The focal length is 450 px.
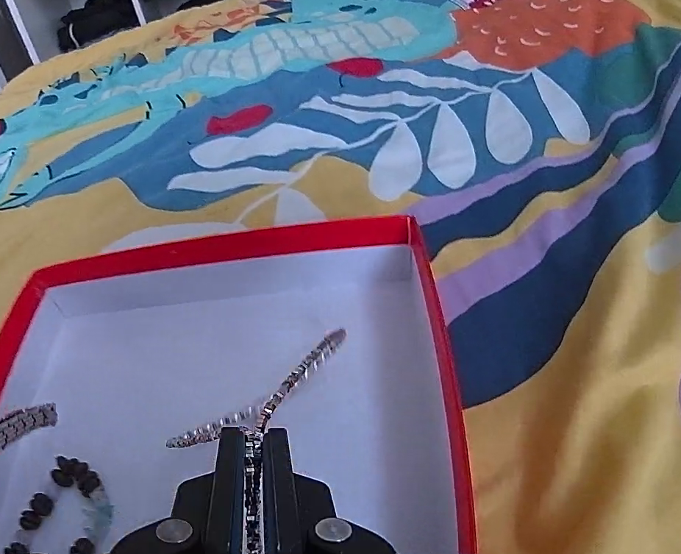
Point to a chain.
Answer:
[301,372]

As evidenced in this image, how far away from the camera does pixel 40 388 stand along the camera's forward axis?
0.197m

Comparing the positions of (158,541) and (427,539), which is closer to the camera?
(158,541)

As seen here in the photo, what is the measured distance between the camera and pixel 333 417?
0.178 m

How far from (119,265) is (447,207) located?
0.183m

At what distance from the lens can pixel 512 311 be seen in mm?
203

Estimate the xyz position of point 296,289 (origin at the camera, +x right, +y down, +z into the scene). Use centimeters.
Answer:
(-2.2, 0.6, 22.3)

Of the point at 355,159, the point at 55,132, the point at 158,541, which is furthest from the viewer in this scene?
the point at 55,132

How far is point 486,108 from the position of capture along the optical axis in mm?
337

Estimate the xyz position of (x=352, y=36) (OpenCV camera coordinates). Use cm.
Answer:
(2.9, -31.8, 54.2)

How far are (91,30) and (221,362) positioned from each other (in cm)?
162.9

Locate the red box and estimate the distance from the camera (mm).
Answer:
(226, 247), 208 mm

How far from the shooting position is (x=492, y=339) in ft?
0.641

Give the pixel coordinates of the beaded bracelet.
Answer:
(65,505)

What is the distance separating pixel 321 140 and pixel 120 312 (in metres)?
0.186

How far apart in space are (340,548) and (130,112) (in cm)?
52.0

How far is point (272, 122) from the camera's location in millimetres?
360

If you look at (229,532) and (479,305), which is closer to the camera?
(229,532)

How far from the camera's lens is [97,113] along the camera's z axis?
497mm

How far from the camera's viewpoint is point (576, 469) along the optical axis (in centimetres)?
13.6
